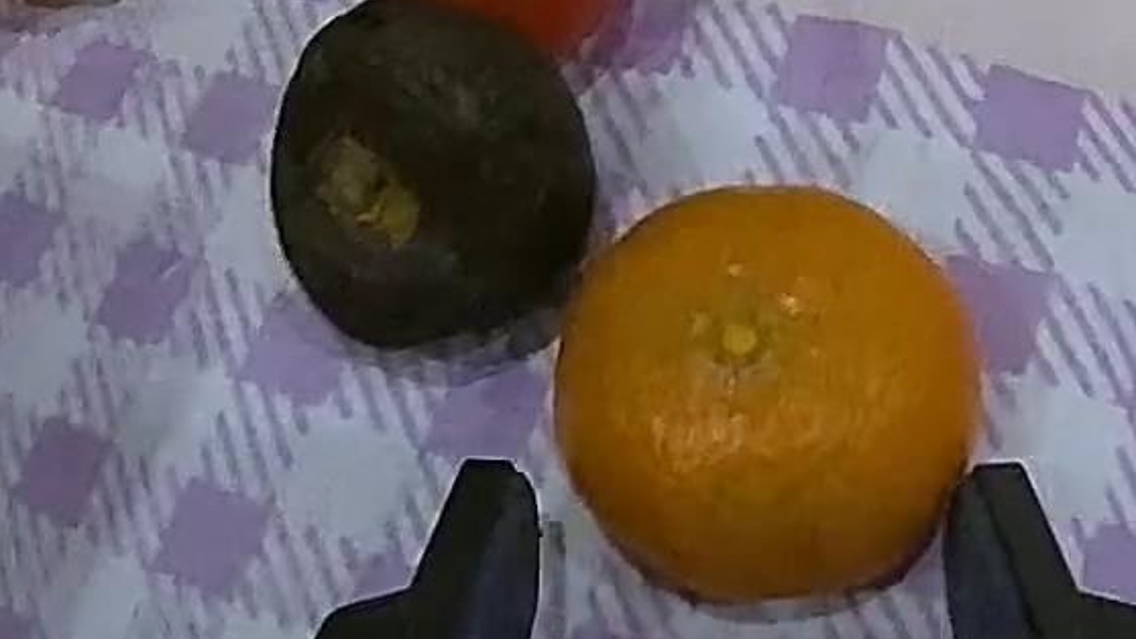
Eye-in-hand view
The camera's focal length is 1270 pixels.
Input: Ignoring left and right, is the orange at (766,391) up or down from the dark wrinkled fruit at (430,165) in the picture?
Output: down
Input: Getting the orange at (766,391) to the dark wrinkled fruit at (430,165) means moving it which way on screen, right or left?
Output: left
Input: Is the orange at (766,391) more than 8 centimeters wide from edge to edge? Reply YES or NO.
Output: NO
